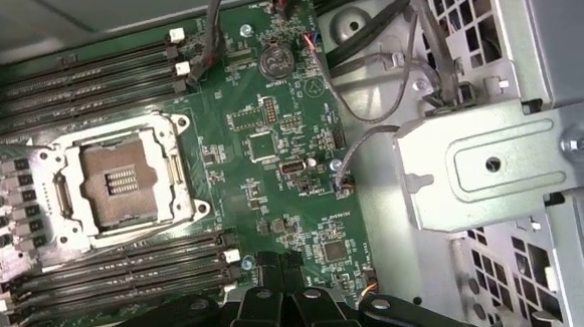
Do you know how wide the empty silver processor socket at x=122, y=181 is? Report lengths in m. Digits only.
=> 0.099
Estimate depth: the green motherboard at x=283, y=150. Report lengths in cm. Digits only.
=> 25.0
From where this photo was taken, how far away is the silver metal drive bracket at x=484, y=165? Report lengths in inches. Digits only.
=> 6.5
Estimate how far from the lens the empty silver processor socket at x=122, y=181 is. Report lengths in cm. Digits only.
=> 25.4
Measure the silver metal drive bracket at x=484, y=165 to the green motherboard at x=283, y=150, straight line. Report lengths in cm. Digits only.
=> 11.7
